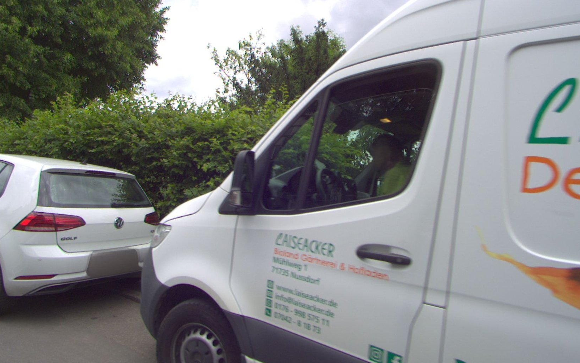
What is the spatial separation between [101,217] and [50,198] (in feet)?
1.55

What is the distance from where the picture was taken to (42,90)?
1107 centimetres

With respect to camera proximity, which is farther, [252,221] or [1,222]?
[1,222]

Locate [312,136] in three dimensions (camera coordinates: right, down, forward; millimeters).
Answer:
(112, -215, 1731)

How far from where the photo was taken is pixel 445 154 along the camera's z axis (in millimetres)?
1360

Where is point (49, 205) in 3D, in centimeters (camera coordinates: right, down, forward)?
(-216, 20, 307)

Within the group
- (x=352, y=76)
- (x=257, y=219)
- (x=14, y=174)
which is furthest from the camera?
(x=14, y=174)

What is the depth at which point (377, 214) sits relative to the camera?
149 cm

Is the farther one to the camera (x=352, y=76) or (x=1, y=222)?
(x=1, y=222)

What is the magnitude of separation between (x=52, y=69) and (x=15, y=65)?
91.8 inches

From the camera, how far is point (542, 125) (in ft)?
4.36

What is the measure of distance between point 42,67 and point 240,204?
43.5 feet

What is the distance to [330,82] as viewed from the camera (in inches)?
73.0

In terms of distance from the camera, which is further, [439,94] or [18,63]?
[18,63]

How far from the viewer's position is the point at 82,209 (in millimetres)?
3279

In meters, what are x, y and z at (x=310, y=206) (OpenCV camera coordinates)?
(0.12, 0.13, 1.93)

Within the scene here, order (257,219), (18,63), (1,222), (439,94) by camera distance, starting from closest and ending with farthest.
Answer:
(439,94)
(257,219)
(1,222)
(18,63)

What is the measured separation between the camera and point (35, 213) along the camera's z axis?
9.90 ft

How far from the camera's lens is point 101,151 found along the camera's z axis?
17.6 ft

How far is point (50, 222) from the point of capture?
9.92ft

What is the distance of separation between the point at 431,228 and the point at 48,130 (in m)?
7.03

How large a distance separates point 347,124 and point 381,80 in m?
0.99

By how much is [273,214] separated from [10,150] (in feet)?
24.3
